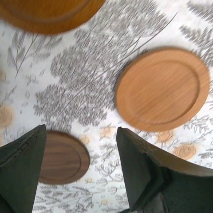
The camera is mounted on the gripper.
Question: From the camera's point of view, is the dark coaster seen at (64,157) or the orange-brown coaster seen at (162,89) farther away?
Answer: The dark coaster is the farther one.

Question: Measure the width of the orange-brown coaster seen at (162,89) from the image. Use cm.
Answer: About 9.0 cm, judging by the image.

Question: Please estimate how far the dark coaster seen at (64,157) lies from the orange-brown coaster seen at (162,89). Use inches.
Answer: About 5.3 in, straight-line.

